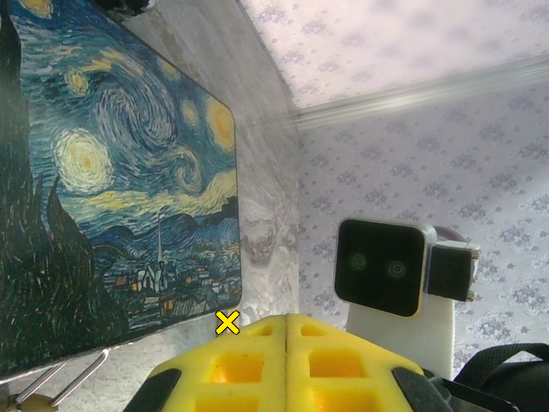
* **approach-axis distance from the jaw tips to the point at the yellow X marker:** 23 centimeters
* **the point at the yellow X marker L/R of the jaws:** left
